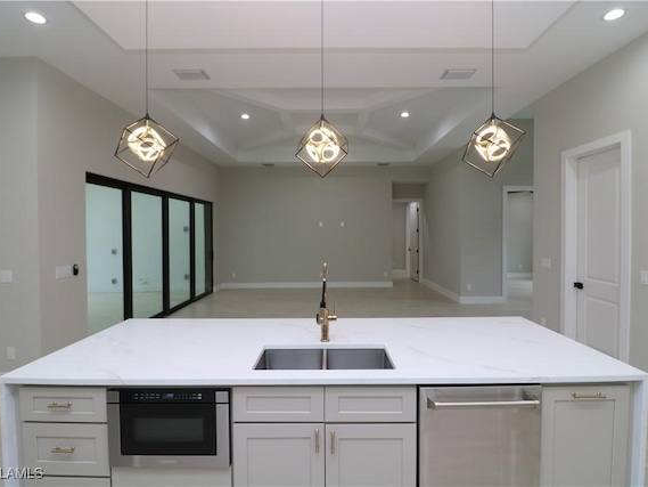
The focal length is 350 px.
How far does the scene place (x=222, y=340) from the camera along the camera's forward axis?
76.0 inches

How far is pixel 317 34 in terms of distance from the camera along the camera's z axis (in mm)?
2790

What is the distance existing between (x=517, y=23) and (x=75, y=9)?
10.6ft

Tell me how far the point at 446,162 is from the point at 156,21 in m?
6.20

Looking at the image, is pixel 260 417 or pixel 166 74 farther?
pixel 166 74

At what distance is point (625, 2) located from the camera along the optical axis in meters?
2.42

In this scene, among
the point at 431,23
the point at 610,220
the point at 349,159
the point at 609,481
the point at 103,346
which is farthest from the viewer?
the point at 349,159

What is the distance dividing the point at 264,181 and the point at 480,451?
25.8 feet

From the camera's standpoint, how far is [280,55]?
3.16 m

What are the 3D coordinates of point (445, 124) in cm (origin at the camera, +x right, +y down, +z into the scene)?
(200, -194, 568)

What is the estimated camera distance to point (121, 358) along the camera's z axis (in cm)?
164

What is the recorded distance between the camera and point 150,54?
3173 mm

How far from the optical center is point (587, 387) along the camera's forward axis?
4.77 ft

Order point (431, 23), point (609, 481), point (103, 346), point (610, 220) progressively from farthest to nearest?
point (610, 220) → point (431, 23) → point (103, 346) → point (609, 481)

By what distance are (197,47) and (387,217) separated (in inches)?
250

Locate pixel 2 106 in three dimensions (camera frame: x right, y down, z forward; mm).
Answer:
(-2921, -1244, 3216)

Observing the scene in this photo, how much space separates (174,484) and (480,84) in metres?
4.23

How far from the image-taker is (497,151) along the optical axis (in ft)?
6.44

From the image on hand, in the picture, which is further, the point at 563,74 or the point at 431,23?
the point at 563,74

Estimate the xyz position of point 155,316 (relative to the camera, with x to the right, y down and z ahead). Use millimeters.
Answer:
(-2677, 1160, 5581)

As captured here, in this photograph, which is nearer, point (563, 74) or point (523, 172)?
point (563, 74)

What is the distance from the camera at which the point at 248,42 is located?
2913 mm

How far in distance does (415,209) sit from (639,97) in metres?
8.54
